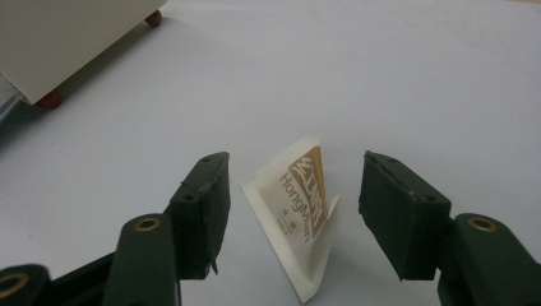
* **depth of the single sachet at (296, 211):** 129mm.
* **the point at (260, 107) z-depth:** 191mm.
* **the point at (396, 125) camera distance:** 171mm.
* **Distance (the point at (286, 262), the single sachet at (296, 211)):** 24mm.
